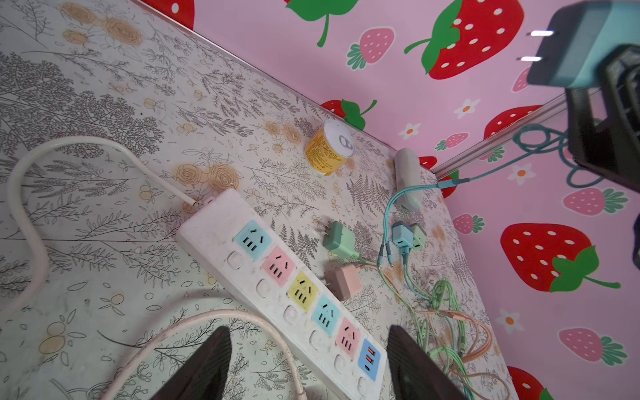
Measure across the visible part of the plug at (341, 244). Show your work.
Actual size: about 4.2 cm
Opposite edges: (336, 254), (350, 231)
Size in the image = sqrt((350 - 336)^2 + (254 - 231)^2) = 27 px
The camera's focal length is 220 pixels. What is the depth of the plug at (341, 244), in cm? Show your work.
Depth = focal length * actual size / size in the image = 220 * 4.2 / 27 = 34.2 cm
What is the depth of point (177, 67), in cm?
32.3
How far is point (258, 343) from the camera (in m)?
0.248
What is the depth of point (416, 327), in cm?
42.3
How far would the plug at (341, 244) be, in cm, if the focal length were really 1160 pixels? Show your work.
Depth = focal length * actual size / size in the image = 1160 * 4.2 / 27 = 180.4 cm
